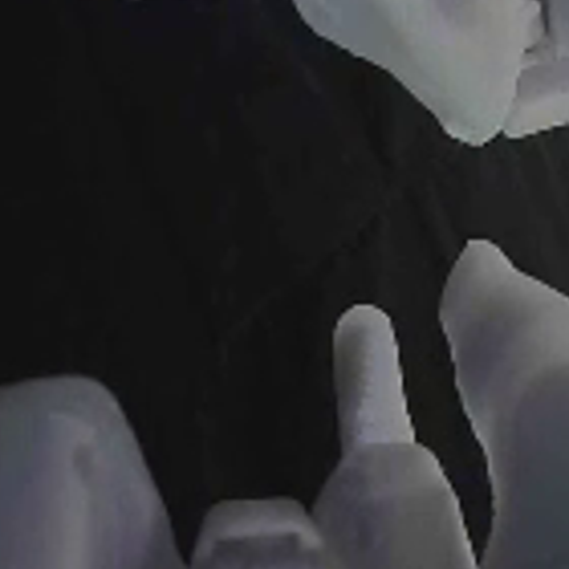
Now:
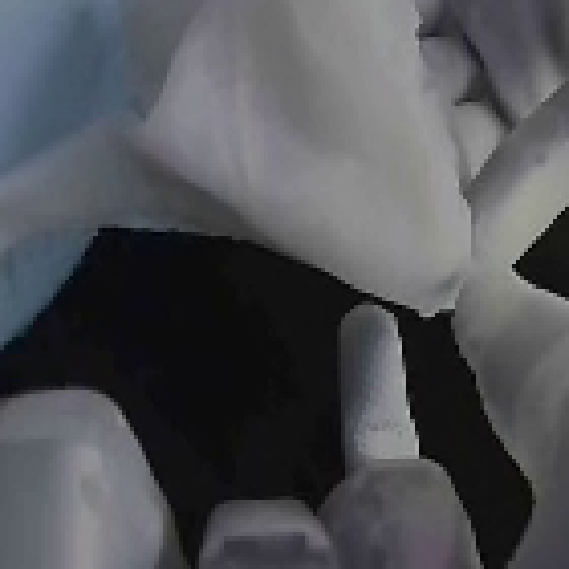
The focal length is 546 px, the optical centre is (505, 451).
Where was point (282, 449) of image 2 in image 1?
[251, 296]
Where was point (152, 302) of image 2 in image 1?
[174, 107]
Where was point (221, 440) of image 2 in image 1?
[199, 261]
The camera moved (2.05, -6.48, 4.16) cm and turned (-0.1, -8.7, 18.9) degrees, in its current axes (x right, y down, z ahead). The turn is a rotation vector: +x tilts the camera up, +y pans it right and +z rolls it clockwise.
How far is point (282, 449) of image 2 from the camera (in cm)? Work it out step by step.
In image 1: (251, 296)
Lens distortion: too large to triangulate
Depth ≈ 69.7 cm
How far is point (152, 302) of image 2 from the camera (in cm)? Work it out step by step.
In image 1: (174, 107)
Lens distortion: too large to triangulate
Depth ≈ 61.4 cm
